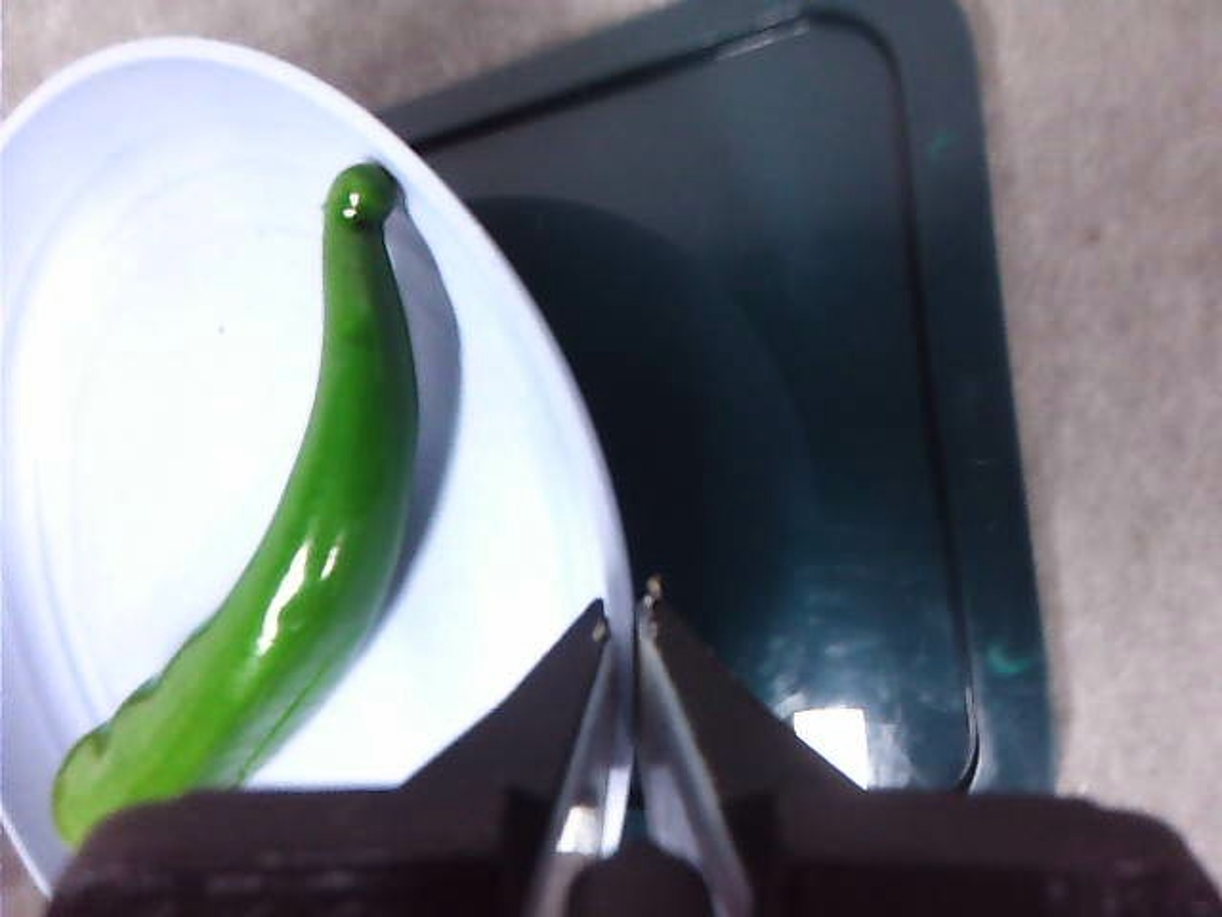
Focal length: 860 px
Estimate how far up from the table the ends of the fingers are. 1.7 inches
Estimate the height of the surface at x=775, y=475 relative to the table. 0.0 inches
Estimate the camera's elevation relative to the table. 6.4 inches
